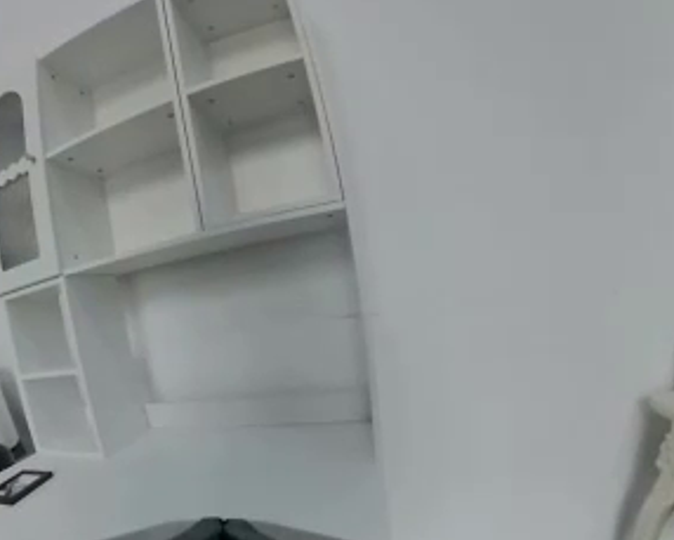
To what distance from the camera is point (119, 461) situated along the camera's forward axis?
0.683m

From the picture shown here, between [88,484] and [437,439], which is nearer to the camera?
[88,484]

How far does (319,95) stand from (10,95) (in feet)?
2.836

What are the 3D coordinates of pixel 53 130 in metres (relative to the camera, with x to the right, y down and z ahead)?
(-0.722, -0.423, 0.757)

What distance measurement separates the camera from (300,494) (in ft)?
1.860

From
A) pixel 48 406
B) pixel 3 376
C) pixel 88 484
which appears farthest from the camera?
pixel 3 376

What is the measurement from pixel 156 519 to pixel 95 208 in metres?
0.864

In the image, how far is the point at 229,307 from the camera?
967 millimetres

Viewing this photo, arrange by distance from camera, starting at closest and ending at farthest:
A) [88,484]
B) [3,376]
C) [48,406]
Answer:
1. [88,484]
2. [48,406]
3. [3,376]

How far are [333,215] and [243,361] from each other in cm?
49.7

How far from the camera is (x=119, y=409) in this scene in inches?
31.37

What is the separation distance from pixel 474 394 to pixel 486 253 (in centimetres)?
35.2

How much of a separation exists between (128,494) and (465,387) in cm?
85.0

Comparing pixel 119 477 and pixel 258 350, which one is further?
pixel 258 350

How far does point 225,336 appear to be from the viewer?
0.966 m

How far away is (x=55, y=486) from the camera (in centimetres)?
52.8

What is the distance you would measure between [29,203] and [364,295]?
859mm

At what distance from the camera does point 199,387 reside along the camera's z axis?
38.17 inches

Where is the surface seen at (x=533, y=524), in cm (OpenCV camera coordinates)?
(63.1, 69.1, 87.2)

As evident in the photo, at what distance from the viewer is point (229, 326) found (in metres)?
0.966

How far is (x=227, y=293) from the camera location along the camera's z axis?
0.970 m

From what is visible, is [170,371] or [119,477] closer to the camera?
[119,477]

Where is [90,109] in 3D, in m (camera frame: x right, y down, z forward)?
(-0.733, -0.556, 0.940)
